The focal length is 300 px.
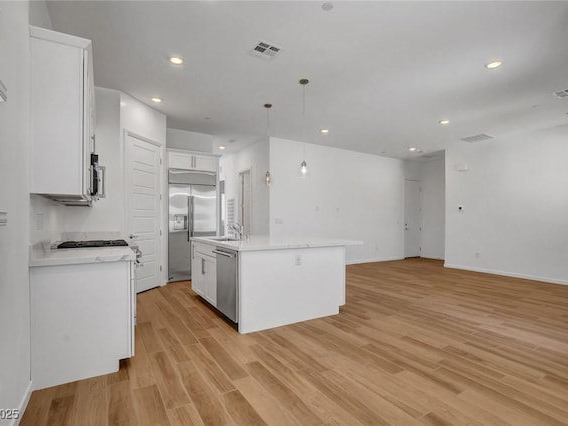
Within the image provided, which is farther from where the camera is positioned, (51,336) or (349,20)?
(349,20)

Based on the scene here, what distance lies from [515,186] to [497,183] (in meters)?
0.35

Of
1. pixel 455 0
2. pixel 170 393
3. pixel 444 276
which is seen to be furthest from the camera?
pixel 444 276

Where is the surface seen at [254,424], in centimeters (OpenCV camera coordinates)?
(-17, 122, 171)

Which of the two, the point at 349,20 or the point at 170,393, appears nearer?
the point at 170,393

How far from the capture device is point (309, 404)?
190cm

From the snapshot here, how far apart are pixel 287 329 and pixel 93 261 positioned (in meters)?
1.96

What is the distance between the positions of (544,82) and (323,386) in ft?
14.8

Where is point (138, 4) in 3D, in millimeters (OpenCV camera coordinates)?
(-1197, -1714, 2441)

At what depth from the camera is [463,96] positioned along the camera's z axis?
4.26 m

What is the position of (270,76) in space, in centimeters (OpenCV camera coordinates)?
(-17, -169, 368)

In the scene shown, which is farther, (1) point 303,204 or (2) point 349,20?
(1) point 303,204

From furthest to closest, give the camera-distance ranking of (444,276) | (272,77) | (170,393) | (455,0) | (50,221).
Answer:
(444,276) → (272,77) → (50,221) → (455,0) → (170,393)

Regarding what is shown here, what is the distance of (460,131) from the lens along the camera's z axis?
5974 mm

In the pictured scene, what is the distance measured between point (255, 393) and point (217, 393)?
0.26 metres

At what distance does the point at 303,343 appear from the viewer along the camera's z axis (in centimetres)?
282

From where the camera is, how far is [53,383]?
2.08 metres

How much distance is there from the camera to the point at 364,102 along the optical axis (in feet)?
14.8

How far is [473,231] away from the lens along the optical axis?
690 centimetres

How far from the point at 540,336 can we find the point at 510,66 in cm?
295

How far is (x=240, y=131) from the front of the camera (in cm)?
612

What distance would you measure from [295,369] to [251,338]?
71cm

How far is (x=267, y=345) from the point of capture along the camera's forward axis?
2766 millimetres
